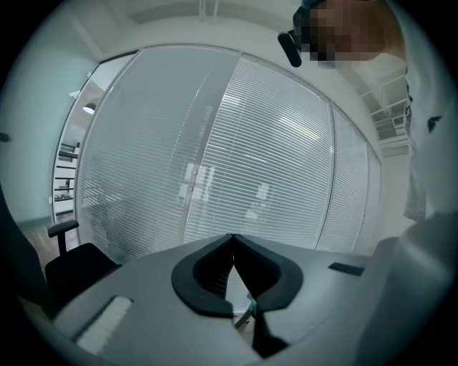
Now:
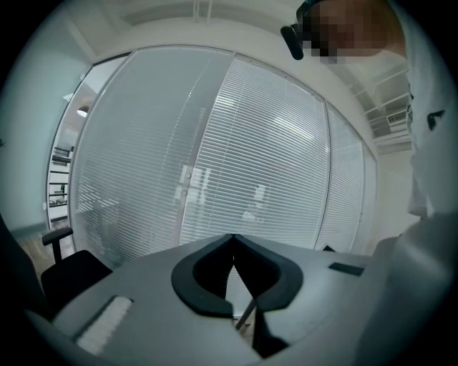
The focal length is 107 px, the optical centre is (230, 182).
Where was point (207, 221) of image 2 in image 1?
[211, 219]
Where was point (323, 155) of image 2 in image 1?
[327, 156]
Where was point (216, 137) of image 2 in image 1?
[222, 135]
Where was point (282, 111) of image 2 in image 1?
[288, 111]
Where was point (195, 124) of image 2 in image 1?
[201, 122]
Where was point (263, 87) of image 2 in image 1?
[269, 87]
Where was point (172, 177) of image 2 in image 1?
[178, 173]
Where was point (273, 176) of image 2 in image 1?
[277, 175]
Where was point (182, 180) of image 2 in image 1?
[188, 176]
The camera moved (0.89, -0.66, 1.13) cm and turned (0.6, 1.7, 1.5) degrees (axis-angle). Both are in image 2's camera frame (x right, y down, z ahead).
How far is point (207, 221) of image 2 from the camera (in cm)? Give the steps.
Match in image 1: (211, 219)
Lens distortion: small
Corrected for the turn = (211, 219) rotated by (-0.6, -1.7, -1.5) degrees = (209, 221)
Shift in x = 209 − 207 = 2 px, too small to triangulate
Depth by eye ≈ 58.6 cm
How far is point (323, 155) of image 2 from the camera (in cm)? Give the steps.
Match in image 1: (327, 156)
Lens distortion: too large to triangulate
Depth by eye ≈ 76.1 cm
